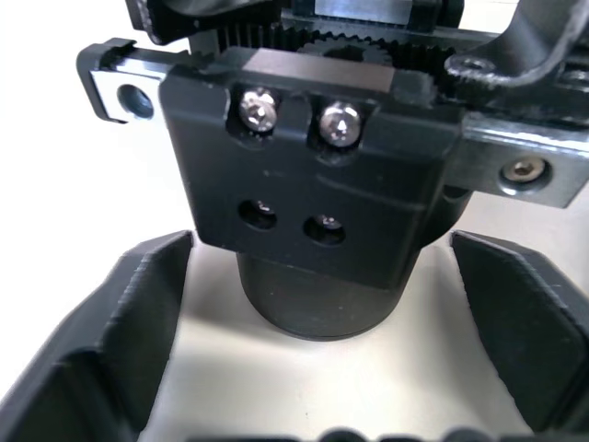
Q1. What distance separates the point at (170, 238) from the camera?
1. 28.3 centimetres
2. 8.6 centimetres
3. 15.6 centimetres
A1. 2.

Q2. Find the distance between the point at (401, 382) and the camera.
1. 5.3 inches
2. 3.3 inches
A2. 2.

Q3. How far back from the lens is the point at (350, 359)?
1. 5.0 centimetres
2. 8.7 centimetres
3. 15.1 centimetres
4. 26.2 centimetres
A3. 2.

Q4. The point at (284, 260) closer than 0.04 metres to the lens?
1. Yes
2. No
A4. 2.

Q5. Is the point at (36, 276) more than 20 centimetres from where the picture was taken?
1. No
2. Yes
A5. 1.

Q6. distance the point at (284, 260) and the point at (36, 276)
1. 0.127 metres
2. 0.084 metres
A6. 2.

